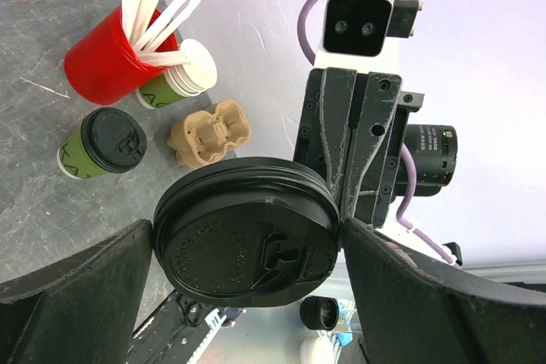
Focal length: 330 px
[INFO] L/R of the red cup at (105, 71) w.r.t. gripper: left
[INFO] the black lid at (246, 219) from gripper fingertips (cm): 2.2
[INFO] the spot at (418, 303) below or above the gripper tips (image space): below
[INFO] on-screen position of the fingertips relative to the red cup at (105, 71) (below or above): below
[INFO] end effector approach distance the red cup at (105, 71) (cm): 35.6
